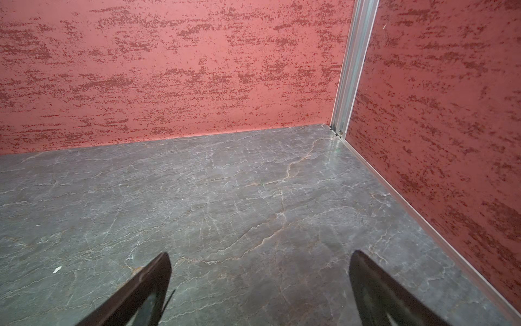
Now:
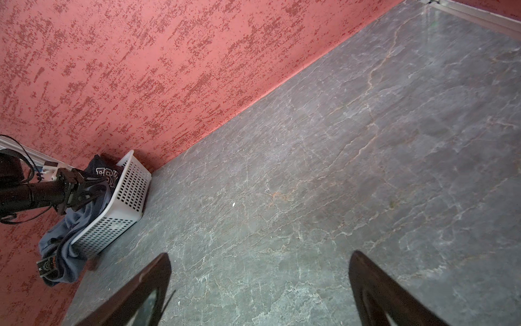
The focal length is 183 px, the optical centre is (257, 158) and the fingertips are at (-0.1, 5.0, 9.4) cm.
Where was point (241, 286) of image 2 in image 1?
out of view
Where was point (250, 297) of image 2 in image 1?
out of view
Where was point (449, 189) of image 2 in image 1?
[338, 320]
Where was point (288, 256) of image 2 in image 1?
out of view
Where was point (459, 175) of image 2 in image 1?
[347, 303]
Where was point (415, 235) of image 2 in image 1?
out of view
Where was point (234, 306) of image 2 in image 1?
out of view
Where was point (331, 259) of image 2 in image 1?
out of view
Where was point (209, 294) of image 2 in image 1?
out of view
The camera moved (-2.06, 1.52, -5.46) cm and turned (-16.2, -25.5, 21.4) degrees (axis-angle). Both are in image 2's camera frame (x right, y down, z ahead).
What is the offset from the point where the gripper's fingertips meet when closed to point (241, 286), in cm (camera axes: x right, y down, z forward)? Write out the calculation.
In image 1: out of view, so can't triangulate
Estimated depth ≈ 26.9 cm
Right of the camera ≈ -2.3 cm
Down from the camera ≈ 17.5 cm
From the fingertips = (right, down, depth) - fingertips = (-2.3, 17.5, 26.9) - (-0.1, 5.0, 9.4) = (-2.2, 12.5, 17.5) cm
If I closed now, would that point be between the fingertips? no
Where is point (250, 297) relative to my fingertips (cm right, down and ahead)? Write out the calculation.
In image 1: out of view, so can't triangulate
Estimated depth ≈ 25.4 cm
Right of the camera ≈ -1.0 cm
Down from the camera ≈ 18.0 cm
From the fingertips = (right, down, depth) - fingertips = (-1.0, 18.0, 25.4) - (-0.1, 5.0, 9.4) = (-0.9, 13.0, 16.0) cm
If I closed now, would that point be between the fingertips? no
